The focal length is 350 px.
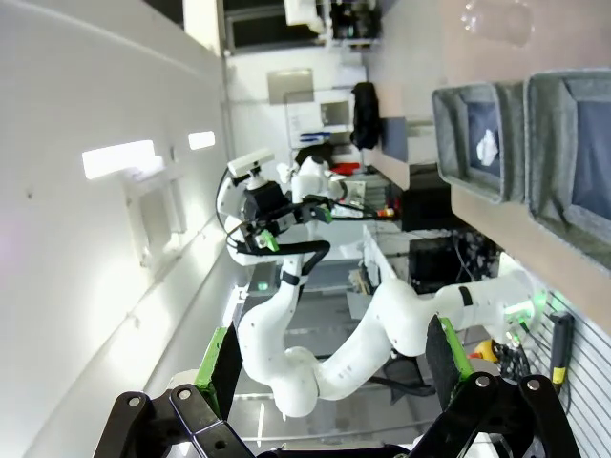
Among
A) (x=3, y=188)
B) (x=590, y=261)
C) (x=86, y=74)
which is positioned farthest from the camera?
(x=86, y=74)

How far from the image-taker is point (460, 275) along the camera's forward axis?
2.785 metres

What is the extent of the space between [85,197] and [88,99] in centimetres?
68.0

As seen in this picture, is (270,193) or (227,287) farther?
(227,287)

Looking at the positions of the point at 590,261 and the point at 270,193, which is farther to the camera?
the point at 270,193

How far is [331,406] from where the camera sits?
3.215 meters

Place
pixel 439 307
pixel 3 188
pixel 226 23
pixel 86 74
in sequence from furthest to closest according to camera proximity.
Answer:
pixel 226 23 > pixel 86 74 > pixel 3 188 > pixel 439 307

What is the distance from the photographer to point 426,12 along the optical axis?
2.579m

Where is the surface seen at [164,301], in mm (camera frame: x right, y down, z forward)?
(-1184, 542, 2794)

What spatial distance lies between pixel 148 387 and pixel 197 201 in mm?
2221

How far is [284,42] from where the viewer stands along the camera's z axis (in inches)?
213.09

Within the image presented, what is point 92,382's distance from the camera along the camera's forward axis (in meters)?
1.693

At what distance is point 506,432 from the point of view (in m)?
0.081

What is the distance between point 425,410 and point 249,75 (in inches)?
219.66

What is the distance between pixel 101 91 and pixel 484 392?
2.734m

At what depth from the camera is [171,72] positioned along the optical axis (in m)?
3.366

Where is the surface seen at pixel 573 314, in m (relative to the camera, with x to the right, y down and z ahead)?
(0.585, 0.165, 0.586)

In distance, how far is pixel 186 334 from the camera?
3147mm

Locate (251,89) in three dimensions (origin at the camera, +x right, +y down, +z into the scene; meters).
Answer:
(-0.901, -2.567, 5.626)

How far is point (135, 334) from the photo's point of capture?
2.253m

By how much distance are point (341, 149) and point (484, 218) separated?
5.566 m

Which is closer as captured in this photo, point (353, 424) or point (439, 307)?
point (439, 307)

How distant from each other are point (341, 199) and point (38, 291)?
181.9 cm
